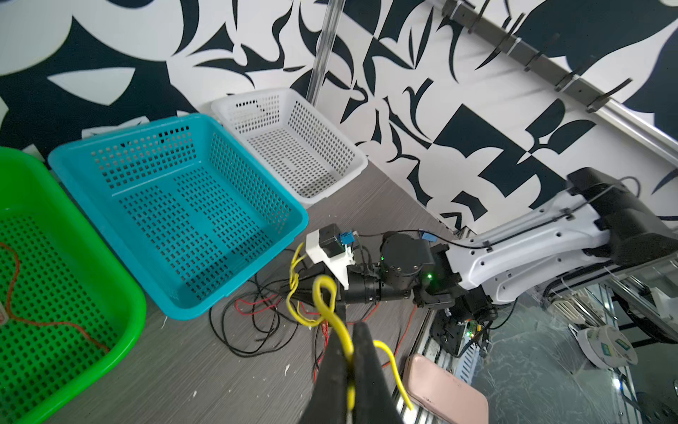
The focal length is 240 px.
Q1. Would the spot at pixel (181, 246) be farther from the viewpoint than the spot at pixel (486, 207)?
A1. No

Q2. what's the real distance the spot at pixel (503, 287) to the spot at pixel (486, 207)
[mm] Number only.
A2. 367

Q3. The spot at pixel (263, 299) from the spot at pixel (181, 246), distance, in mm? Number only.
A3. 183

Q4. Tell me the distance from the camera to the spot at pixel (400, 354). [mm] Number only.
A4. 500

